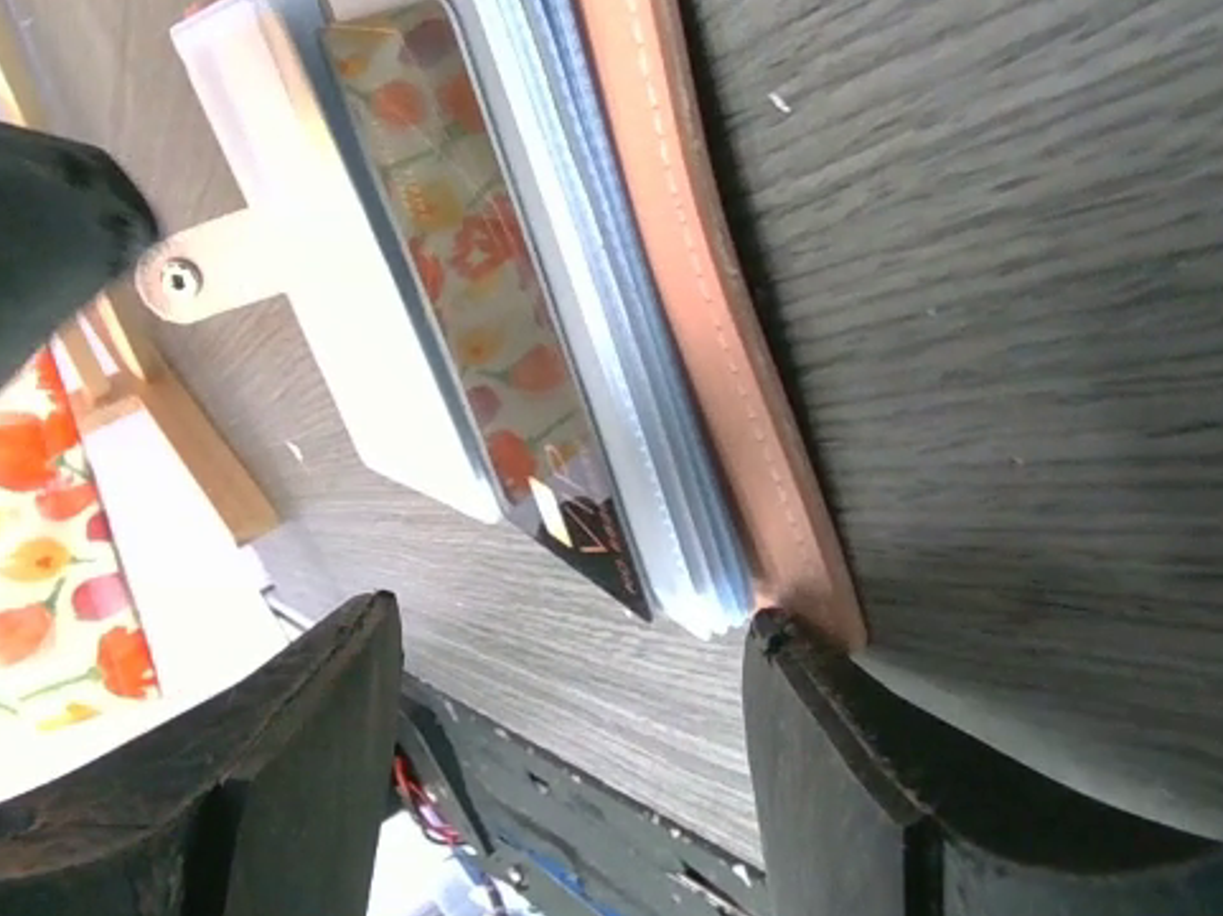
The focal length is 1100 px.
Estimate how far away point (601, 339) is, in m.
0.129
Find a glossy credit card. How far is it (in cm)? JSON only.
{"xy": [400, 59], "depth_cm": 12.9}
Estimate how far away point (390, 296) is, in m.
0.161
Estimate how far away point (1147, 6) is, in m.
0.070
